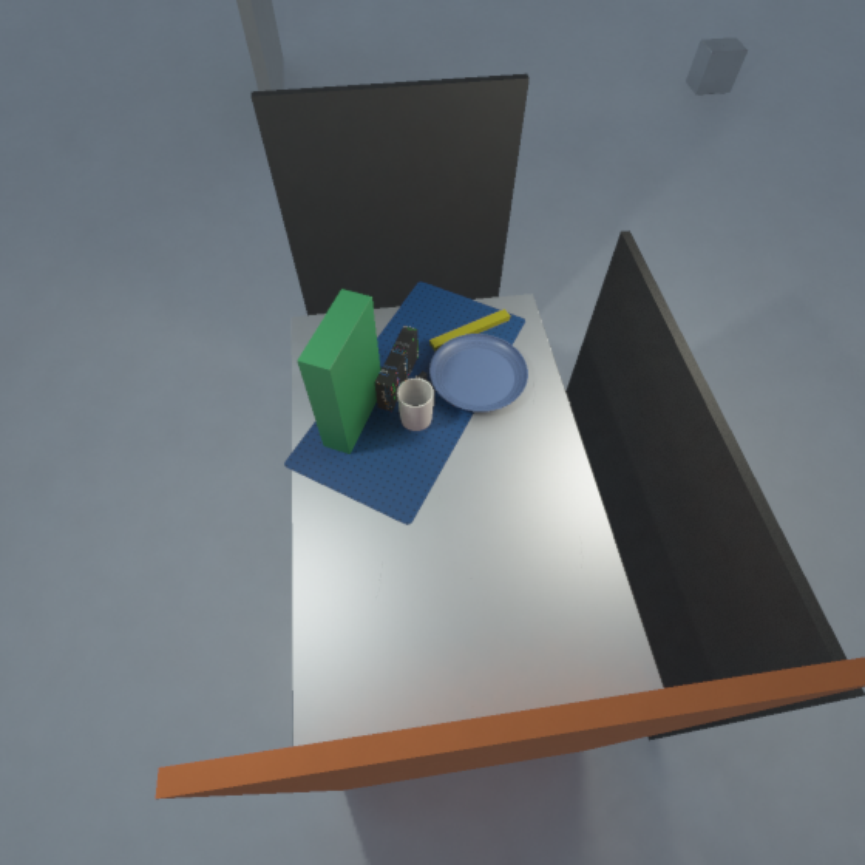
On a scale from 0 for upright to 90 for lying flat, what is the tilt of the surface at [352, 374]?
0°
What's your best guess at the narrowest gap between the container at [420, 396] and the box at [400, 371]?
1.7 centimetres
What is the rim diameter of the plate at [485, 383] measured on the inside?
19.8 centimetres
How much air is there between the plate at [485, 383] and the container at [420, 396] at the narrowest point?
3.0 centimetres
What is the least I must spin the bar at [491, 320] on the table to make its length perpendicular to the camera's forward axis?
29°
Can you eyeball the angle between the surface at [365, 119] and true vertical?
0°
